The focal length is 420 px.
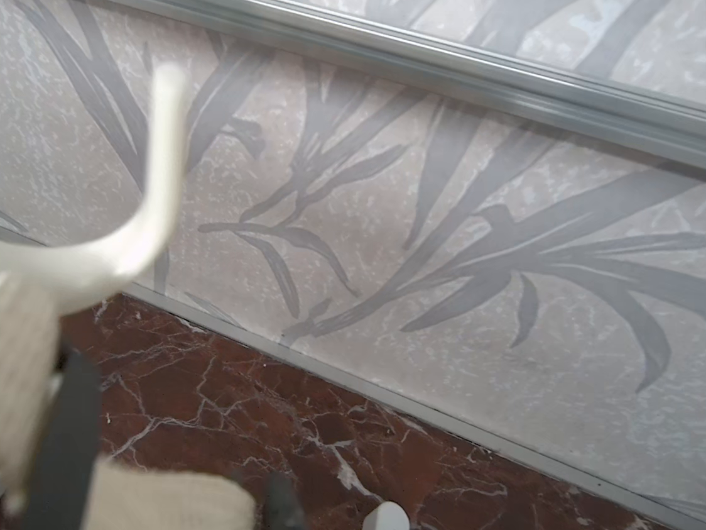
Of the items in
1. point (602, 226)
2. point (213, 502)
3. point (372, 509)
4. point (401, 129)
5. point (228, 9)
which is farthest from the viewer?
point (372, 509)

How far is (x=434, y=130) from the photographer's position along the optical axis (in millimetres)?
402

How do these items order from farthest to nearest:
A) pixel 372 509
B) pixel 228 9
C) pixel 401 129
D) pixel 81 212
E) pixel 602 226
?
1. pixel 81 212
2. pixel 372 509
3. pixel 602 226
4. pixel 401 129
5. pixel 228 9

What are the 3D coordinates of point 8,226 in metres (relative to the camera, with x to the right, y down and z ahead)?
(-0.555, -0.058, 0.572)

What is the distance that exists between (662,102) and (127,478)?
0.39 meters

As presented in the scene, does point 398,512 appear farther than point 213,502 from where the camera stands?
Yes

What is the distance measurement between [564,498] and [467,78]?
1.558 feet

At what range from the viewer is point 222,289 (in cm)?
57.0

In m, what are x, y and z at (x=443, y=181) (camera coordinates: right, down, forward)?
(0.079, -0.074, 0.430)

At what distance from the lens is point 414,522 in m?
0.49

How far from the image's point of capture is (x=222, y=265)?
54.5 centimetres

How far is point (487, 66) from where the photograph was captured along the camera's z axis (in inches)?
13.22

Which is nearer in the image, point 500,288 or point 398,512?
point 398,512

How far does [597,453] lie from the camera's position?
2.014 feet

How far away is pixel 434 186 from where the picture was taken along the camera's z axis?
1.428ft

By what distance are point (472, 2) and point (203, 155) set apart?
28.5 cm

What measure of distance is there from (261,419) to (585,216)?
0.38 meters

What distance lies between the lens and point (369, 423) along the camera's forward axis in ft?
1.81

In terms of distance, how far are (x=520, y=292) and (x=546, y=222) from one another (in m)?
0.08

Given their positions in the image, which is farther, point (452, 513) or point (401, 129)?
point (452, 513)

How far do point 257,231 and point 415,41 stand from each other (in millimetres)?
262

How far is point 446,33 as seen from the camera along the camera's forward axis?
0.35 m

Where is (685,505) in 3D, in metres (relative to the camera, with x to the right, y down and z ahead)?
(0.375, 0.263, 0.623)
